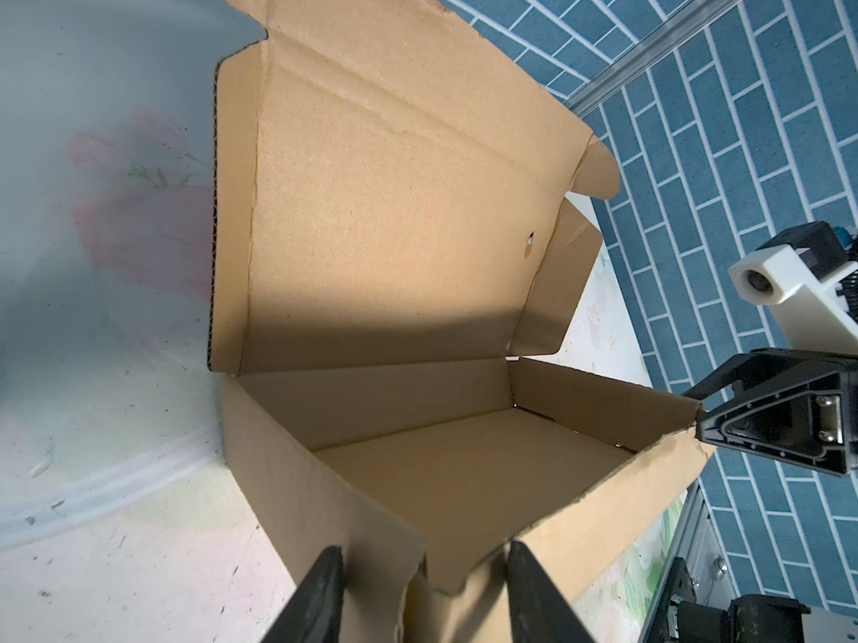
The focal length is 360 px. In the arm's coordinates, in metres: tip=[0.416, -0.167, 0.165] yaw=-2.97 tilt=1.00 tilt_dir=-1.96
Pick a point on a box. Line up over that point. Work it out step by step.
Box: pixel (408, 248)
Where the gripper would land: (423, 548)
Offset right in the picture ≈ 0.045 m (as if seen from straight overhead; perspective puts the point's pixel left of the landing spot)
Offset up in the picture ≈ 0.136 m
Picture right, in the arm's axes = (cos(yaw), sin(yaw)) = (cos(-2.97), sin(-2.97)) = (-0.985, -0.171)
Picture up, in the arm's axes = (-sin(yaw), cos(yaw)) = (0.171, -0.985)
Move = offset right × picture right + offset up × picture up = 0.045 × (-0.985, -0.171) + 0.136 × (0.171, -0.985) = (-0.021, -0.142) m
Target = tip + move = (0.416, -0.167) + (-0.021, -0.142) = (0.395, -0.309) m
Distance to move = √((-0.021)² + (-0.142)²) = 0.144 m
Lined up before moving (within 0.02 m)? 0.144 ≥ 0.02, so no
